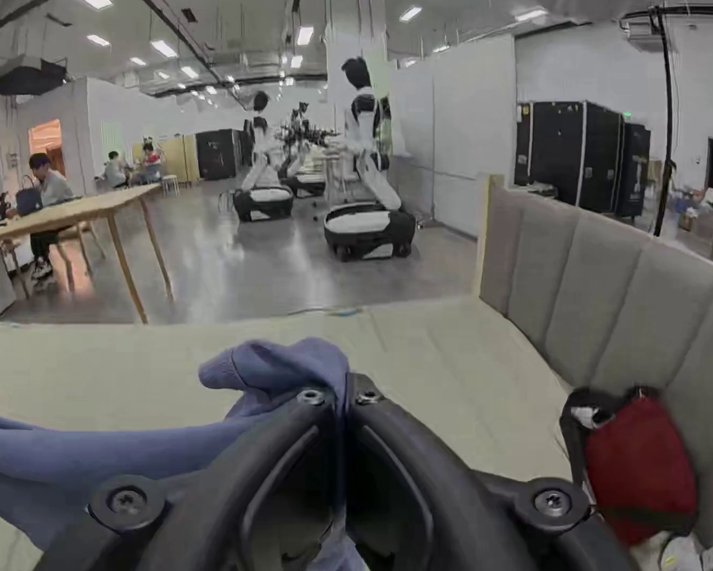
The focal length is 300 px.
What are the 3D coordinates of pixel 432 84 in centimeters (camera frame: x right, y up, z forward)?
(77.7, 192.9, 247.0)

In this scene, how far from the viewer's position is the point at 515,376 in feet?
1.928

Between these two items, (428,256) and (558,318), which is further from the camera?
(428,256)

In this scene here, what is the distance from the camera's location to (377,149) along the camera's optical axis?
82.82 inches

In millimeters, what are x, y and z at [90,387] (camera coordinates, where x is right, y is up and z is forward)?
(-635, -272, 525)

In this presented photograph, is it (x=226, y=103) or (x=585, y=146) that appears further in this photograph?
(x=226, y=103)

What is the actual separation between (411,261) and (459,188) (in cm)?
92.1

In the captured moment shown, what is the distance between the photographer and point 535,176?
11.143 ft

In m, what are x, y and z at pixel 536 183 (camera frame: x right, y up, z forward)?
(2.338, 1.236, 3.330)

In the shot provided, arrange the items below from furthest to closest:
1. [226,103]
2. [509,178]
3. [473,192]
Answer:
[226,103] > [473,192] > [509,178]

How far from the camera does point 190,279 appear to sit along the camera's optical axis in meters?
2.159

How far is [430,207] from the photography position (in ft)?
10.074

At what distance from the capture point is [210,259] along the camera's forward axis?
2.492 metres

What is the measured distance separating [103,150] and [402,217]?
6658mm

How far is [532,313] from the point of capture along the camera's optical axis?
669 millimetres

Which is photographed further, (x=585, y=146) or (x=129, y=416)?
(x=585, y=146)

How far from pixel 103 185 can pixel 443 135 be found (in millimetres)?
6459

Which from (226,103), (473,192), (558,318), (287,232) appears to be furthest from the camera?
(226,103)

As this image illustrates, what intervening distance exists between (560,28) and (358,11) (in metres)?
4.512

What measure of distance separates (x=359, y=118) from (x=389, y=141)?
1129 millimetres

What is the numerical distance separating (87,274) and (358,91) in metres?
2.997

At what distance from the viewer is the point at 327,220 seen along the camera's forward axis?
2.384 m

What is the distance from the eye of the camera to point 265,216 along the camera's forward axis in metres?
3.408
